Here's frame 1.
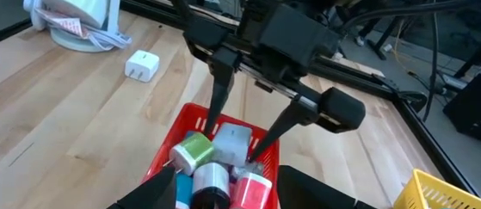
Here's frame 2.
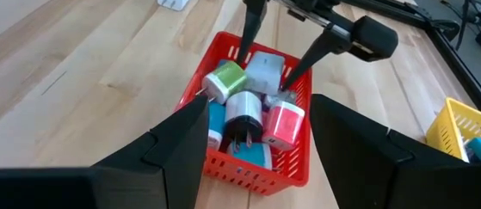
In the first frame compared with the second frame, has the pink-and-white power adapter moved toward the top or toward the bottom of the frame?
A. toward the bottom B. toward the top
A. toward the bottom
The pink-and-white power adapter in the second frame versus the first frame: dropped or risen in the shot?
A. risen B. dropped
A. risen
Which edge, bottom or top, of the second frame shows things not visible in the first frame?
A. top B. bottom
B. bottom
